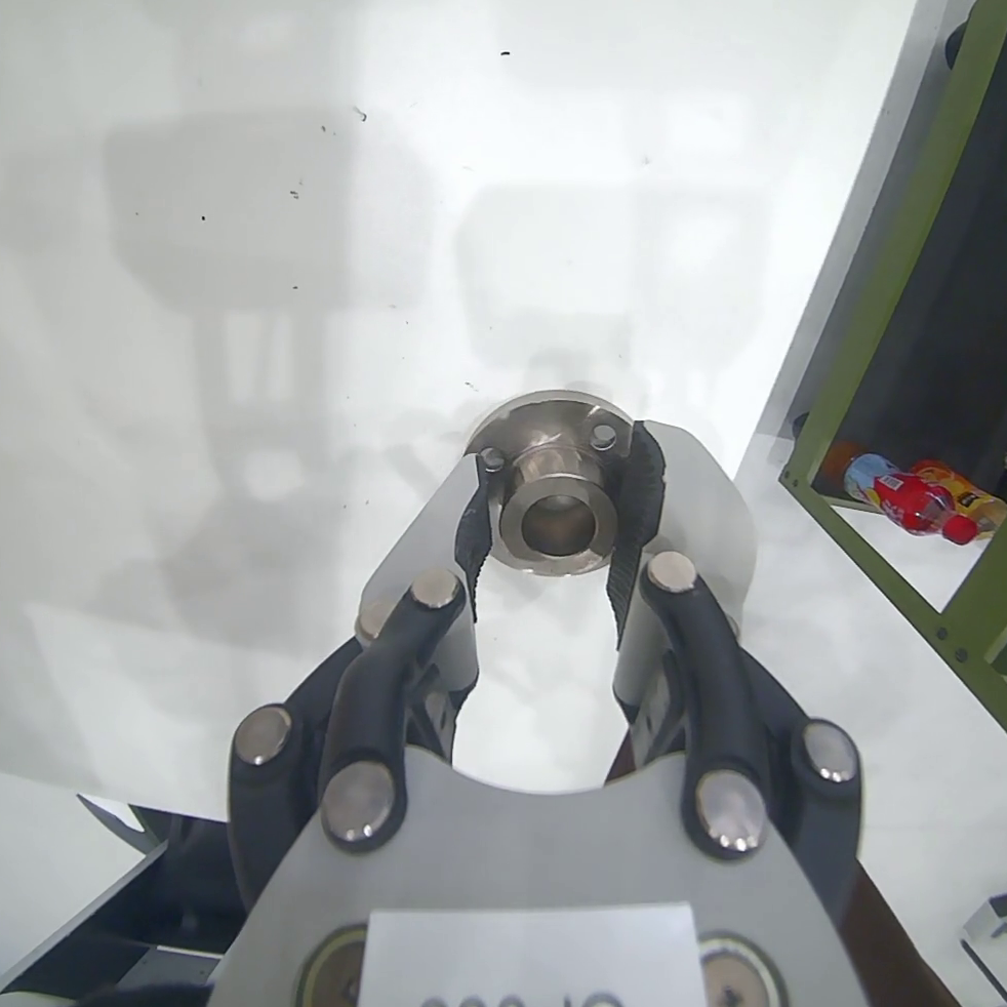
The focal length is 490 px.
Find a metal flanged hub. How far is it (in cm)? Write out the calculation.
Pixel: (555, 453)
Opposite edges: (528, 570), (556, 391)
Apparent span = √((556 - 528)² + (570 - 391)²) = 181 px
Actual span ≈ 4.5 cm
Depth = focal length × actual span / apparent span = 490 × 4.5 / 181 = 12.2 cm
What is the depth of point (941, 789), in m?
1.27
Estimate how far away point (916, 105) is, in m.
0.58
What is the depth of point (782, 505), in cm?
85.3
